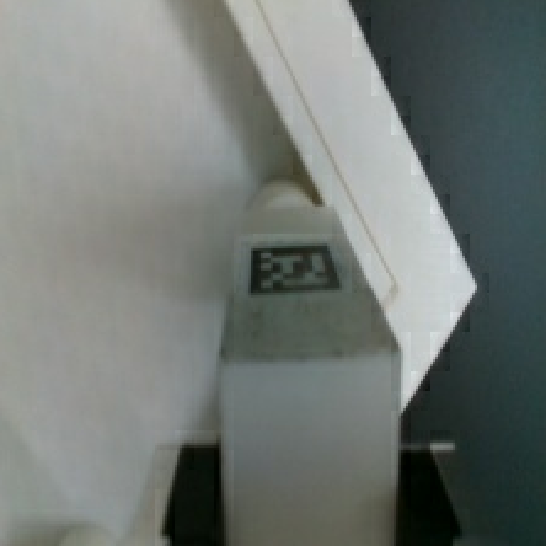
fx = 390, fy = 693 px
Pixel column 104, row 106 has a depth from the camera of 0.140m.
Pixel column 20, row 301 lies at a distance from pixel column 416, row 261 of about 0.143m.
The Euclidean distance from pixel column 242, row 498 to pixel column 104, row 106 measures 0.106m.
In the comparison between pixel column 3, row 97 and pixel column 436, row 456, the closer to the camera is pixel column 436, row 456.
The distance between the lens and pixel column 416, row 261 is 0.128m.
